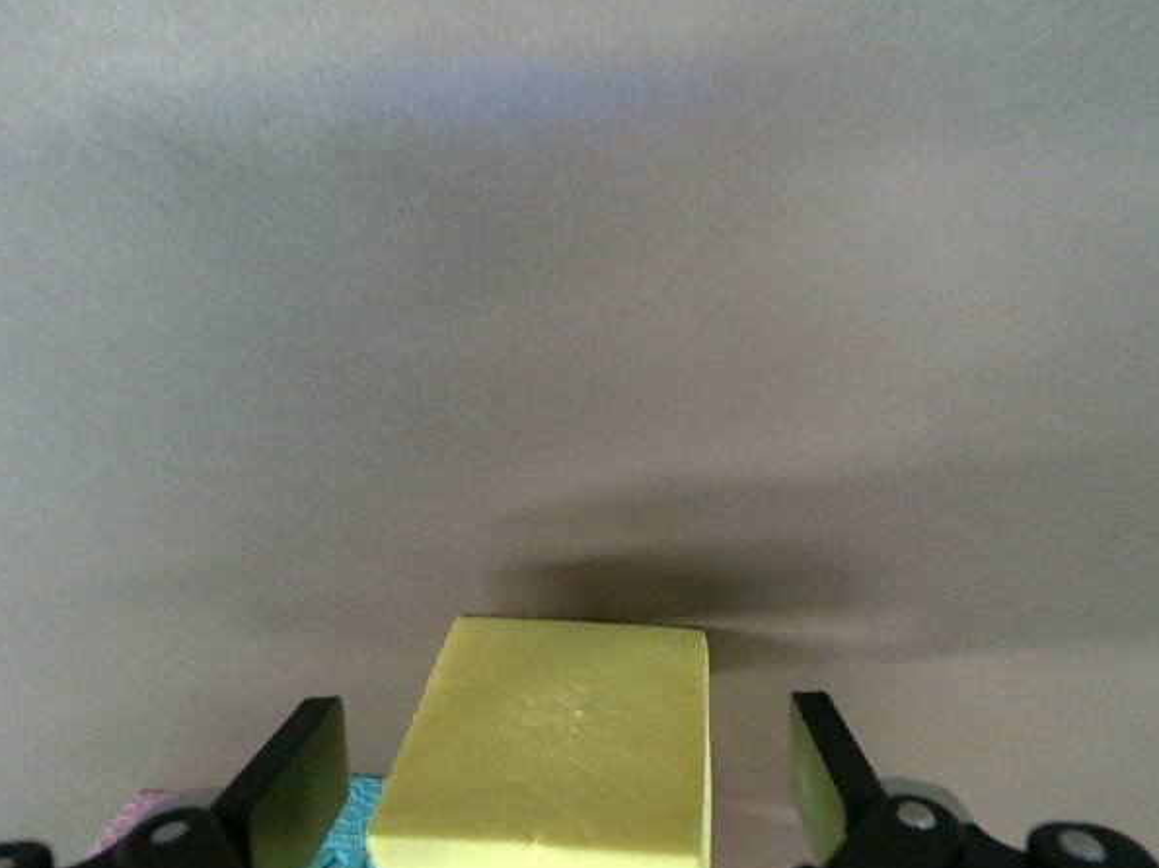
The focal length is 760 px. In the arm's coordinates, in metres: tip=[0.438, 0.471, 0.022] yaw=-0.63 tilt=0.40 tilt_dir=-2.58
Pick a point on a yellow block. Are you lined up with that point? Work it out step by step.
Yellow block: at (552, 771)
Spot straight below the gripper: (570, 707)
Offset right in the image ~ 0.000 m
Offset up in the image ~ 0.005 m (as if seen from straight overhead; perspective puts the point's pixel below the landing spot)
Image right, in the arm's axes = (cos(yaw), sin(yaw)) = (cos(-0.63), sin(-0.63)) = (0.808, -0.589)
Image up, in the arm's axes = (-sin(yaw), cos(yaw)) = (0.589, 0.808)
Move = offset right * image right + offset up * image up = 0.000 * (0.808, -0.589) + 0.005 * (0.589, 0.808) = (0.003, 0.004) m
Target = tip + move = (0.438, 0.471) + (0.003, 0.004) = (0.441, 0.475) m
Length of the move = sqrt(0.003**2 + 0.004**2) = 0.005 m
Lined up (within 0.02 m)? 0.005 < 0.02, so yes
